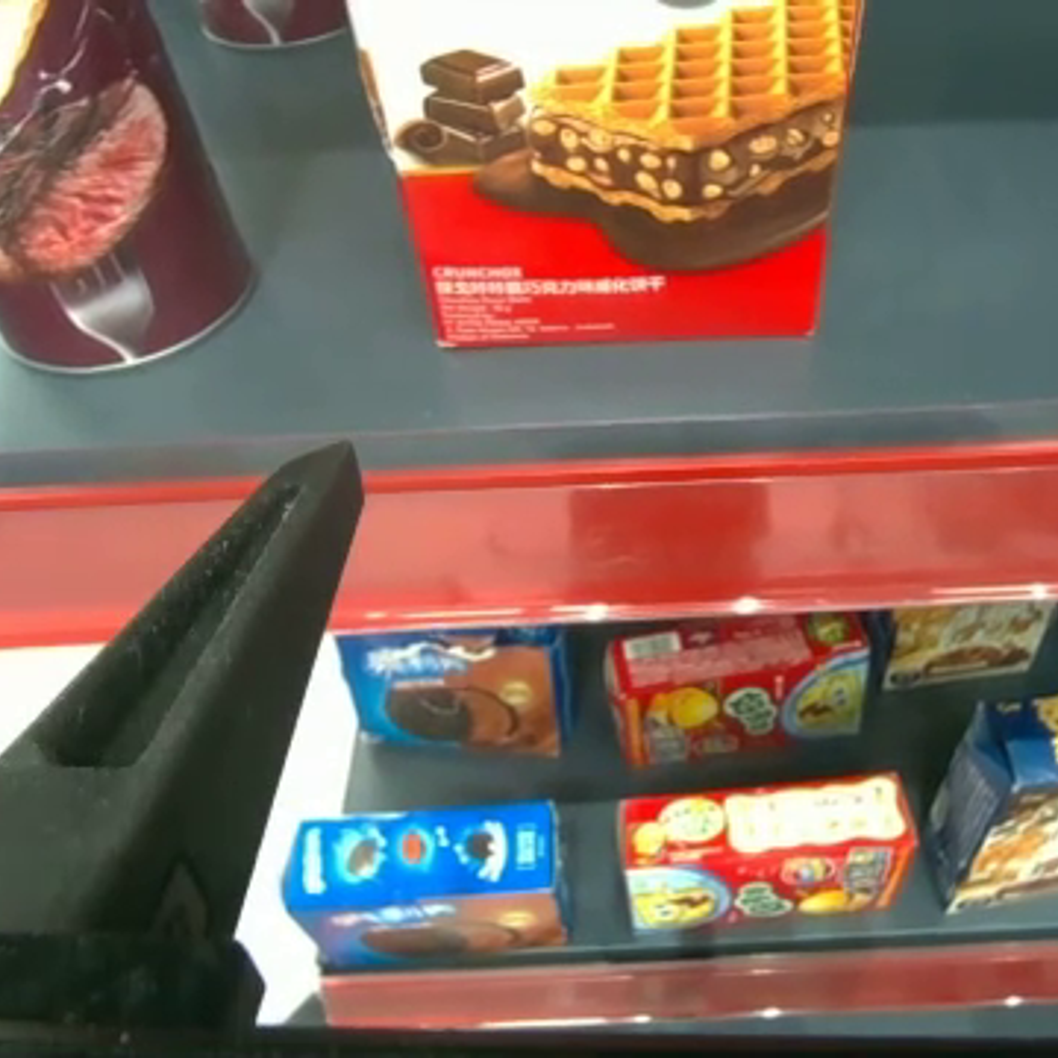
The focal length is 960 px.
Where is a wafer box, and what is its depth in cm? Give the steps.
Position in the image: (612, 130)
Edge pixels: (398, 173), (836, 173)
Size in the image = 836 - 398 = 438 px
Physical size ≈ 9.6 cm
Distance = focal length × physical size / size in the image = 960 × 9.6 / 438 = 21.0 cm
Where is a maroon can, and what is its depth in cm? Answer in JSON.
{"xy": [13, 101], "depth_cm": 19.8}
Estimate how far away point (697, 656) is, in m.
0.53
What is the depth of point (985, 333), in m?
0.24
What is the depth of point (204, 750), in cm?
8.5
